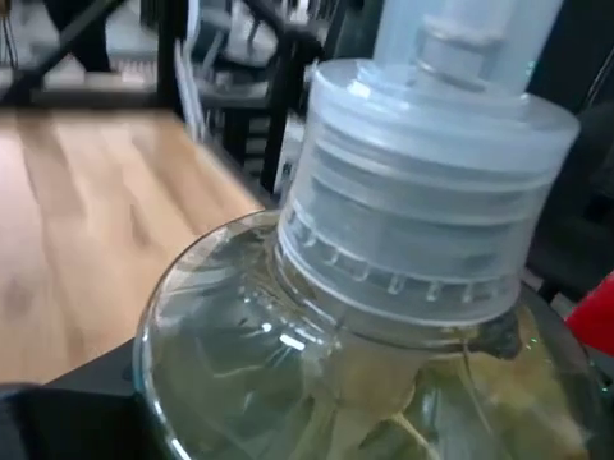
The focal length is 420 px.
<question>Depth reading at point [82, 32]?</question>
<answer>59.8 cm.</answer>
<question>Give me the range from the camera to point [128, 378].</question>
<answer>6.0 cm.</answer>
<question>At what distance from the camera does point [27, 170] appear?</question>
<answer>47.3 cm.</answer>
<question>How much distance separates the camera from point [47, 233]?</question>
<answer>39.1 cm.</answer>
